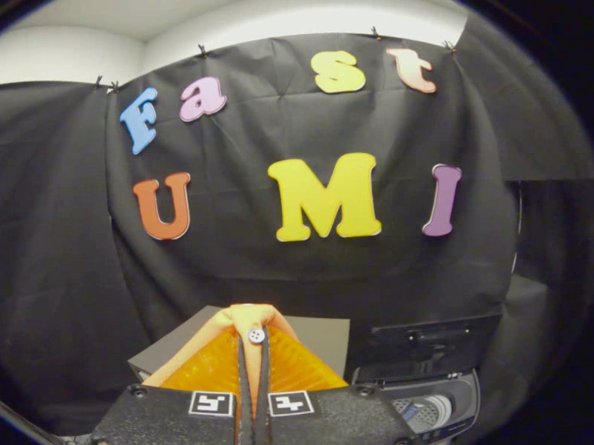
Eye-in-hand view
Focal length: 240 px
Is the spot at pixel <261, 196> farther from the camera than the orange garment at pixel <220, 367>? Yes
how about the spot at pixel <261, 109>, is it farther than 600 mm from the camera Yes
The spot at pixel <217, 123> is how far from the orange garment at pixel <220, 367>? Close to 88.7 cm.
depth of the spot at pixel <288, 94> Roughly 73.7 cm.
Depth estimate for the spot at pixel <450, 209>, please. Its depth is about 74.7 cm.
